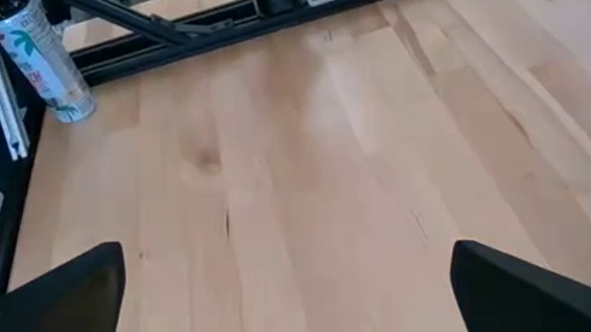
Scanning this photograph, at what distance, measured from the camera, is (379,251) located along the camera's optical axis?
390 millimetres

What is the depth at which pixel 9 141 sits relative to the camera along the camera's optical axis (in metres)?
0.543

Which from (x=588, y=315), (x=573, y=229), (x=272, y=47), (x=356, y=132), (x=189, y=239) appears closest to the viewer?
(x=588, y=315)

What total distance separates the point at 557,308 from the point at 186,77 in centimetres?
56.6

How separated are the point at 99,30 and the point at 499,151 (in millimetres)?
577

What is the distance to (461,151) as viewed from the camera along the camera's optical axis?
17.58 inches

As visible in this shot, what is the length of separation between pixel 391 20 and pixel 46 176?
1.516ft

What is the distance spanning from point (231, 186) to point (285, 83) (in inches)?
6.21

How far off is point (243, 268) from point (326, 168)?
13.0cm

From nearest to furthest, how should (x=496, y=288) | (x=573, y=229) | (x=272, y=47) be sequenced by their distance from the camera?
(x=496, y=288) < (x=573, y=229) < (x=272, y=47)

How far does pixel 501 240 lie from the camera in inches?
15.04

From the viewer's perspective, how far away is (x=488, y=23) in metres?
0.563

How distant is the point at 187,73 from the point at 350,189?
0.289 metres

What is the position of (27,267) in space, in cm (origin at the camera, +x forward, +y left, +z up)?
(43.5, 26.9, -10.1)

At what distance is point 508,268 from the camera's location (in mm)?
92

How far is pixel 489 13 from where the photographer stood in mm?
574

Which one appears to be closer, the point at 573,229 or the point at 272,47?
the point at 573,229

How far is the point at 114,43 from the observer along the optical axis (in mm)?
646

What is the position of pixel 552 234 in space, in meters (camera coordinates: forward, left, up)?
(0.379, -0.198, -0.054)

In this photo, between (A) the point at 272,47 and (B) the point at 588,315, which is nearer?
(B) the point at 588,315

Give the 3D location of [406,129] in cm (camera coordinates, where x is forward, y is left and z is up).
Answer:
(47.5, -10.8, 3.5)

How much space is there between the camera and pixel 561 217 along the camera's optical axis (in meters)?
0.388

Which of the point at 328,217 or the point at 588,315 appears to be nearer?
the point at 588,315
